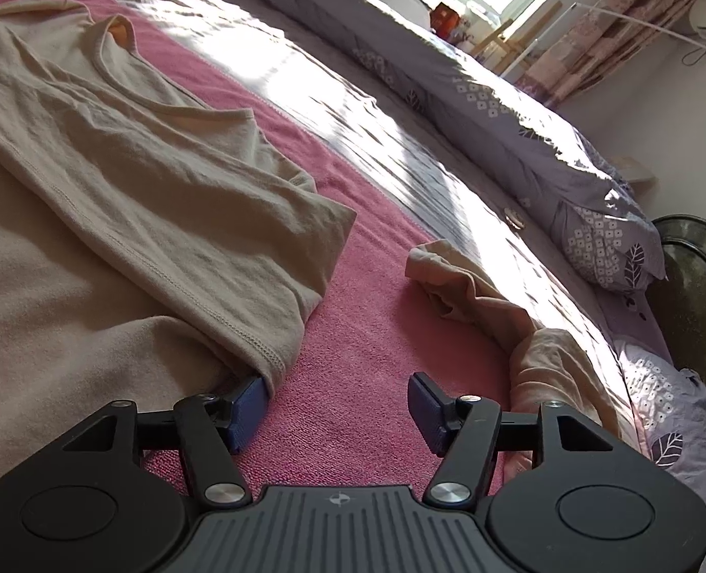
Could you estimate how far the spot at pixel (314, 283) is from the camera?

Estimated at 0.222 meters.

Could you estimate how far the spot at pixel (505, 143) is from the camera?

Estimated at 0.806 meters.

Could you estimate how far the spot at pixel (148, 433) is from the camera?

Estimated at 0.080 meters.

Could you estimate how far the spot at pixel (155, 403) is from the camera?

Estimated at 0.119 meters.

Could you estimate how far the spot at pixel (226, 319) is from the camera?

Estimated at 0.153 meters.

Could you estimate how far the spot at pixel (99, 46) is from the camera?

Estimated at 0.218 meters.

